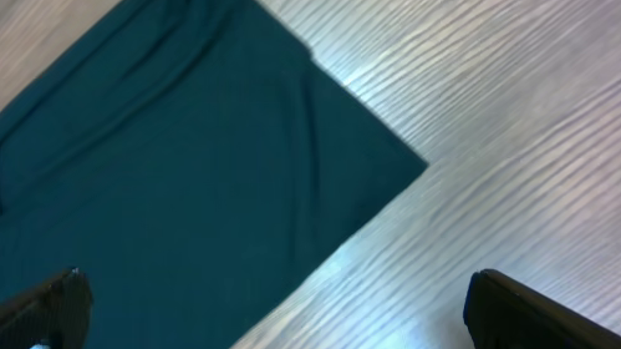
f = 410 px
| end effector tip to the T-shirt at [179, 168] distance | 15.7 inches. |
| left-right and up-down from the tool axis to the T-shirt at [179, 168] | 4.7 inches to the left; 6.2 inches down. |
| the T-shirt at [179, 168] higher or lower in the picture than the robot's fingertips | Higher. |
